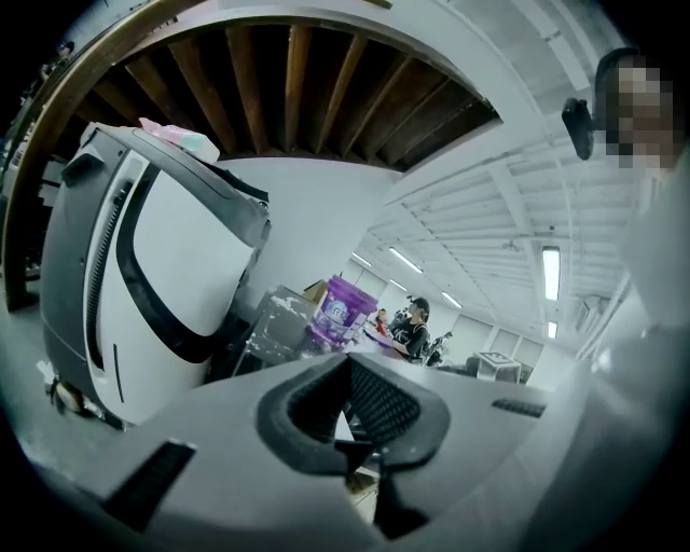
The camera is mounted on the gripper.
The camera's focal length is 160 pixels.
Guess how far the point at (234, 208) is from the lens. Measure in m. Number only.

0.33

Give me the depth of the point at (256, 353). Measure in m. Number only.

0.21

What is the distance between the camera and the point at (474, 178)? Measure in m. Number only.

1.34

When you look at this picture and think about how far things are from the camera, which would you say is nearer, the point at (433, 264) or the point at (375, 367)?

point at (375, 367)

